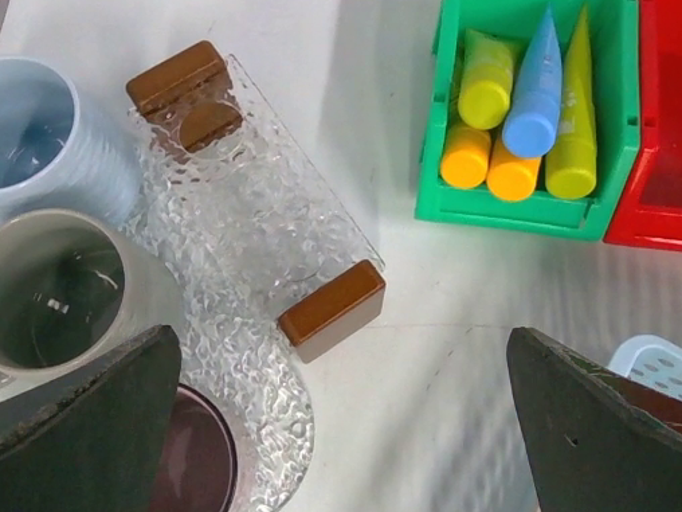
Tell me the depth offset from the spot at column 109, row 425 to the spot at column 187, row 14. Answer in centimetres. 35.1
Pick the nearer of the spot at column 526, row 164 and the spot at column 677, row 265. spot at column 526, row 164
Has the spot at column 675, row 260 got more than 22cm of space between it and the camera? Yes.
What's the camera depth reading for the spot at column 505, row 85, in centimetres? 33.0
